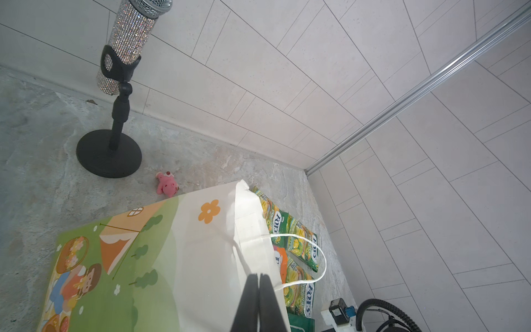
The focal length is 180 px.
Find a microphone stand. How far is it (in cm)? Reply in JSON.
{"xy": [107, 151], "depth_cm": 39.6}
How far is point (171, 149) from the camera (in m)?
0.520
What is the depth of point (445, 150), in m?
0.632
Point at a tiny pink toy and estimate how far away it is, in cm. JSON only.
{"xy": [168, 187], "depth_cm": 43.5}
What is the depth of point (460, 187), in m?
0.594
